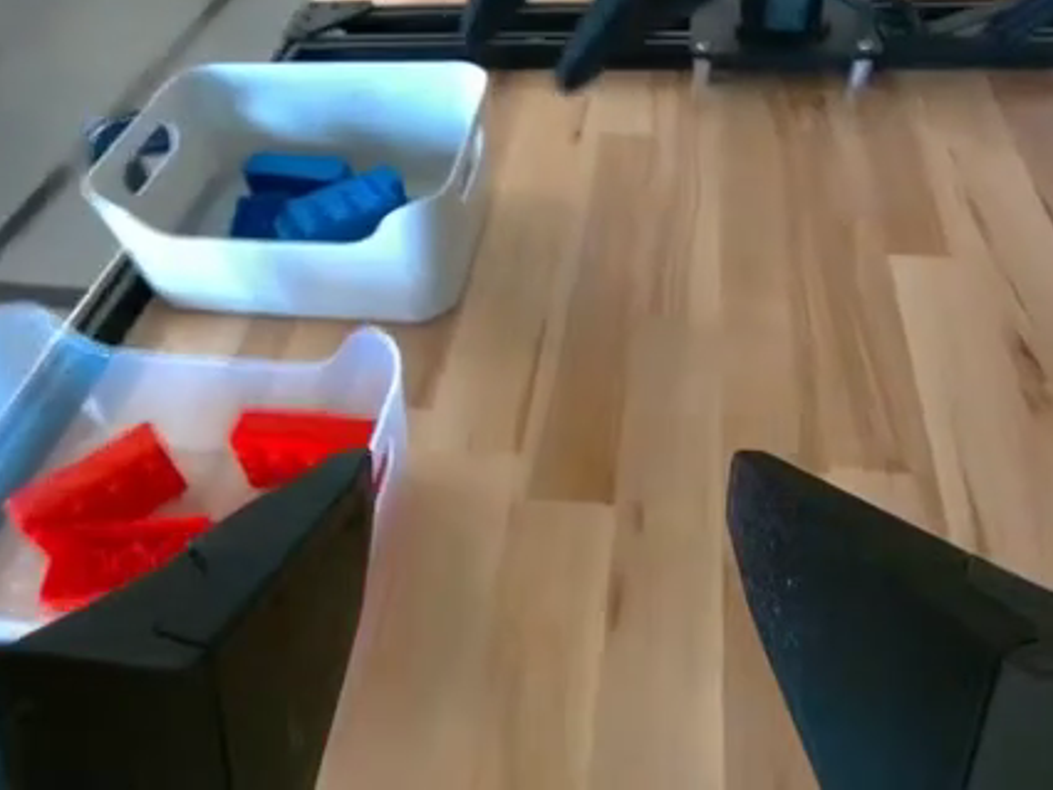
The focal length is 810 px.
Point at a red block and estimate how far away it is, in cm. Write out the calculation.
Pixel: (120, 481)
Opposite edges: (76, 461), (109, 522)
Apparent size = sqrt((109 - 76)^2 + (522 - 461)^2) = 69 px
Physical size ≈ 2.9 cm
Distance from the camera = focal length * physical size / apparent size = 810 * 2.9 / 69 = 34.0 cm
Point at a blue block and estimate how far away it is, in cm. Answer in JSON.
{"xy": [278, 172], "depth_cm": 47.1}
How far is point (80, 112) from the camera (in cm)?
235.0
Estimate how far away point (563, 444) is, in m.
0.359
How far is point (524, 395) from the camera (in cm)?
38.0
